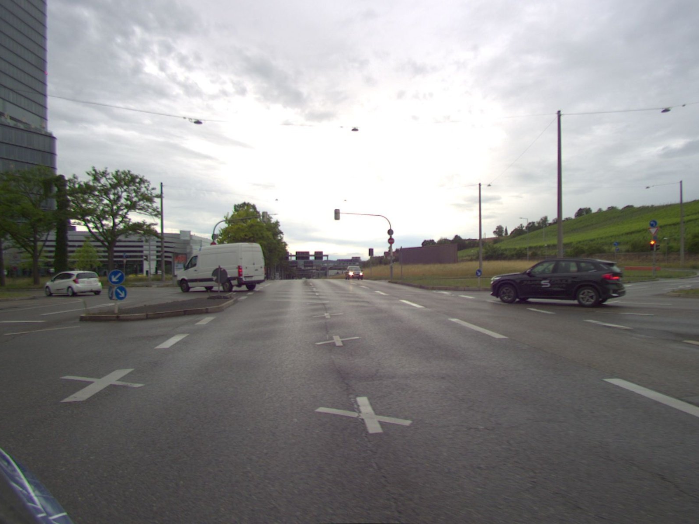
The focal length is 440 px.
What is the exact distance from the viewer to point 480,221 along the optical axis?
55.2 m

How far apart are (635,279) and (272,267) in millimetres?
17519

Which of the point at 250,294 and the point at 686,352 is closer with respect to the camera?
the point at 686,352

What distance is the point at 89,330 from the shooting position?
10.7 m

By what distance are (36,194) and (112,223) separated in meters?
10.4

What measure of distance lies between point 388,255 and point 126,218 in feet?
108

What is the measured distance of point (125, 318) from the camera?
476 inches

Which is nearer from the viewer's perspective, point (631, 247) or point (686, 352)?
point (686, 352)

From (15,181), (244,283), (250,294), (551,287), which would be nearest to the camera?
(551,287)

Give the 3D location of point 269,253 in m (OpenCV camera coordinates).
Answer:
(-4.45, -0.44, 24.61)

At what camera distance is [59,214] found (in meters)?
43.8

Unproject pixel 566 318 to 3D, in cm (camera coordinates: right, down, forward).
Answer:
(569, 144, 1118)

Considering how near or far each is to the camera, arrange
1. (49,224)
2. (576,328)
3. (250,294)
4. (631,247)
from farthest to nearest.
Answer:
(631,247), (49,224), (250,294), (576,328)

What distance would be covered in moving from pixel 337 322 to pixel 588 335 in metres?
5.44

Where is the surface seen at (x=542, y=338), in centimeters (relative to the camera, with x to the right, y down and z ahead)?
(370, 143, 817)

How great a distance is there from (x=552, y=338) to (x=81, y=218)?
157 ft

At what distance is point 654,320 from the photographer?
10587 millimetres

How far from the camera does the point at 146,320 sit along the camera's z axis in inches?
477

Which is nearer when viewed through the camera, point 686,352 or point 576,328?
point 686,352

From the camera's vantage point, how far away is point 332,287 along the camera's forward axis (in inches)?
1073

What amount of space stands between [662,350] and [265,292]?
1915cm

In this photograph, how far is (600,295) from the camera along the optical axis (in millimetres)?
13682

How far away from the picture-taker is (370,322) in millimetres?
10523
